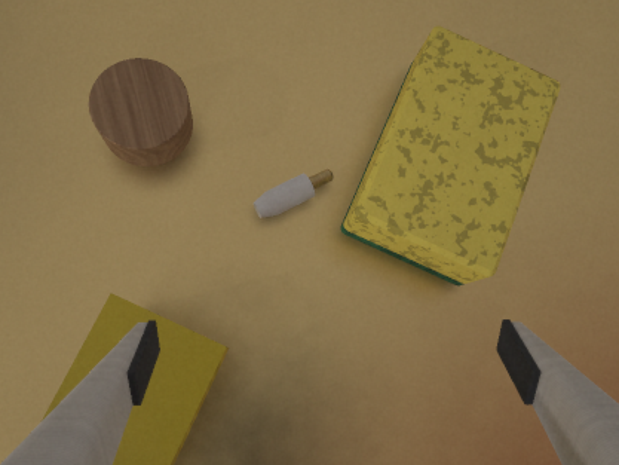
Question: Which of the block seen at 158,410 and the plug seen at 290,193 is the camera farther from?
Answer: plug

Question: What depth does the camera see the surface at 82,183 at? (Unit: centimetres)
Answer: 22.2

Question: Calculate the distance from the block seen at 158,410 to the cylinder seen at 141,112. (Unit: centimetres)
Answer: 11.5

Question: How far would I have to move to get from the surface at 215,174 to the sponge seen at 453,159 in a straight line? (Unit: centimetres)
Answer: 9.8

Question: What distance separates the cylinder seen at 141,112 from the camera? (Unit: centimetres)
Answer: 21.0

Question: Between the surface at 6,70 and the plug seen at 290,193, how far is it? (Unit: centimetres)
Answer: 13.2

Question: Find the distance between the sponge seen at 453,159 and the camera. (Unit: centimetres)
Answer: 21.0

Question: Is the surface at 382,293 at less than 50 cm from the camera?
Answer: yes

